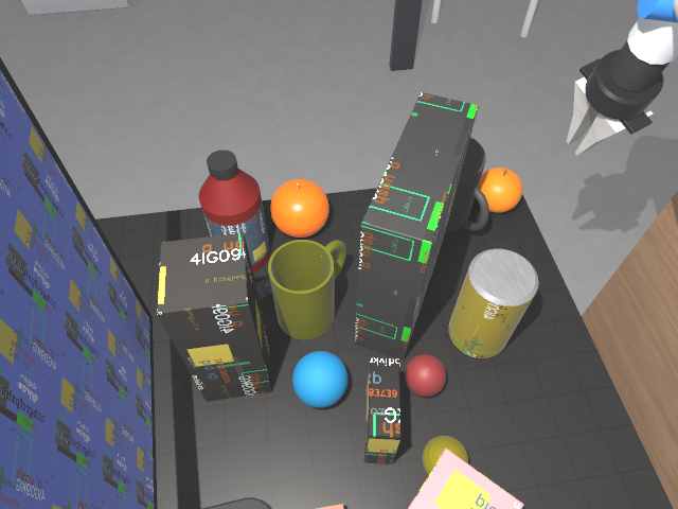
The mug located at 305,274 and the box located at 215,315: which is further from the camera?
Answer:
the mug
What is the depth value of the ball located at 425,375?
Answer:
52.6 cm
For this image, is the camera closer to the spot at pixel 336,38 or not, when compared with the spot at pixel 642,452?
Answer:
no
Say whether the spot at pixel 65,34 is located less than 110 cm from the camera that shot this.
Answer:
no
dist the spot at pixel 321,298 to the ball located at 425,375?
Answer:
13.0 cm
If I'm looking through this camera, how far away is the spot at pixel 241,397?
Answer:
55.5 cm
